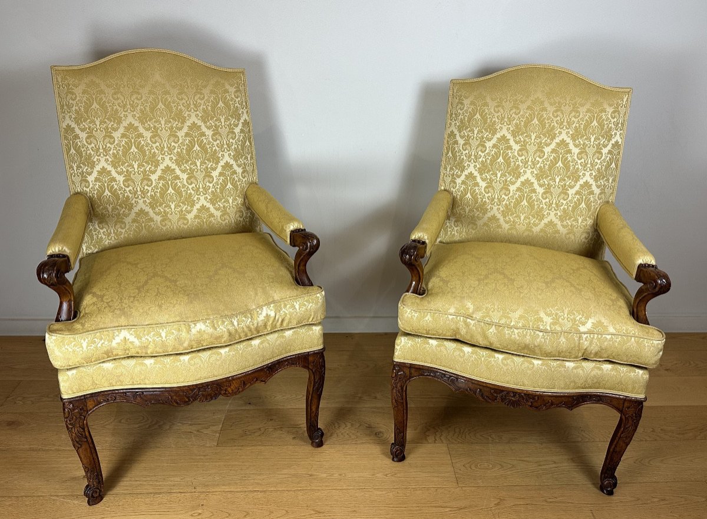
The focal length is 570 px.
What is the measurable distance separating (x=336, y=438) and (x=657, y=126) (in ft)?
5.56

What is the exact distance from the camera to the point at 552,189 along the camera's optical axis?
1.90 metres

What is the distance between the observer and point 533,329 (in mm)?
1520

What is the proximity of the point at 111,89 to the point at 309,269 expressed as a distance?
3.36ft

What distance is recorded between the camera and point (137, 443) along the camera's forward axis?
1842 millimetres

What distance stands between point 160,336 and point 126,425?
624mm

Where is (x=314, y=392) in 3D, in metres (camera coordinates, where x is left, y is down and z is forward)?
(0.12, 0.41, 1.77)

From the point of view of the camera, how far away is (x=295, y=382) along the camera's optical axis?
218 centimetres

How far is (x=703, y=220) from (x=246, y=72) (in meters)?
1.95

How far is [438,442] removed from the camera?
1.87m

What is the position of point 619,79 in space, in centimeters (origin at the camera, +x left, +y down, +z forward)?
(-100, -67, 214)

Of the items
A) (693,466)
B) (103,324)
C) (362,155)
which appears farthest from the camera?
(362,155)

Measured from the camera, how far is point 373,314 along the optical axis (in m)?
2.51

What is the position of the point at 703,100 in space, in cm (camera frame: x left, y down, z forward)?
(-135, -61, 220)

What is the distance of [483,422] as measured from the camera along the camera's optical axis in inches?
77.2

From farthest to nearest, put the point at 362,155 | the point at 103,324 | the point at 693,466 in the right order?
the point at 362,155 > the point at 693,466 > the point at 103,324

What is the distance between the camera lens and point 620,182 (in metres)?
2.31

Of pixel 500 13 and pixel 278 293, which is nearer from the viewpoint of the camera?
pixel 278 293

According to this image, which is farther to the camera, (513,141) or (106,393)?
(513,141)

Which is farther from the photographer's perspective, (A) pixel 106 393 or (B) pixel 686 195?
(B) pixel 686 195

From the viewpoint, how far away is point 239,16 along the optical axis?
6.70 feet

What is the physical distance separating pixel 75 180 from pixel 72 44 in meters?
0.57

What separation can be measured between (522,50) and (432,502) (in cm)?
159
